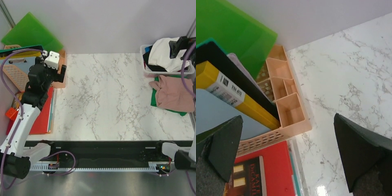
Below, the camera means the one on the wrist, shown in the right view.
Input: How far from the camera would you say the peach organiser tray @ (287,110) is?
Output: about 0.496 meters
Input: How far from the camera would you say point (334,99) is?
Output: about 0.486 meters
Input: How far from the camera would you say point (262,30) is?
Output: about 0.466 meters
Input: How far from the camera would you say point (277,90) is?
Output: about 0.488 meters
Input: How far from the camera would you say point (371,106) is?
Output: about 0.446 meters
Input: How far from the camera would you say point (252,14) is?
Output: about 0.469 meters
